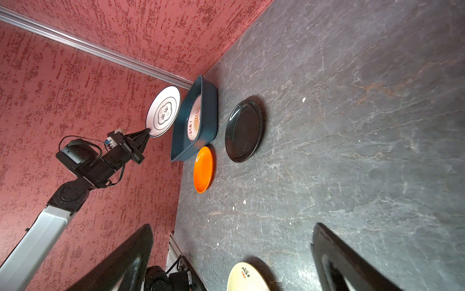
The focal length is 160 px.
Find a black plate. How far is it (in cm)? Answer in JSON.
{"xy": [244, 126], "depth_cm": 42.3}
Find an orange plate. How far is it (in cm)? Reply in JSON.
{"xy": [204, 160], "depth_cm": 58.6}
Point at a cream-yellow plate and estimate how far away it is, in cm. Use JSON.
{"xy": [246, 279], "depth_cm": 33.2}
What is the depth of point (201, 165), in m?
0.60
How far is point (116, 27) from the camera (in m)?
0.59
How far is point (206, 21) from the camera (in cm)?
53.3
